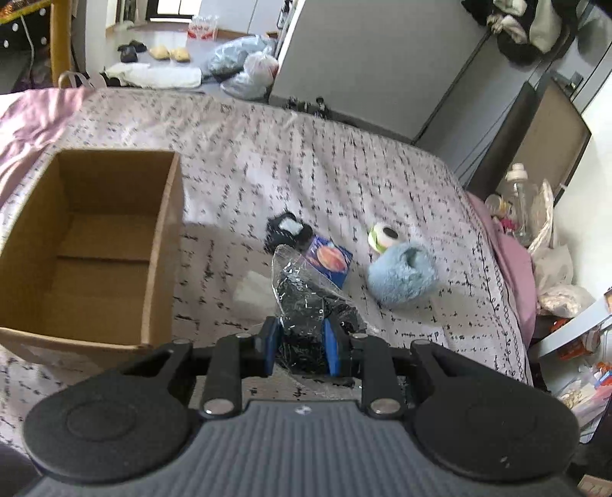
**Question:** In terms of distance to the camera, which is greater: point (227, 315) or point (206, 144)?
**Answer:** Point (206, 144).

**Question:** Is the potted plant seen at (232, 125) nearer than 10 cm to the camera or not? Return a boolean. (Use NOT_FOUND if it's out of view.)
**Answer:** NOT_FOUND

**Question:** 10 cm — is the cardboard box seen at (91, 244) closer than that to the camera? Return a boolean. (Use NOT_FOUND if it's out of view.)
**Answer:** False

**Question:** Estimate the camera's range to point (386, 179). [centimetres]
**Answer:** 49.7 cm.

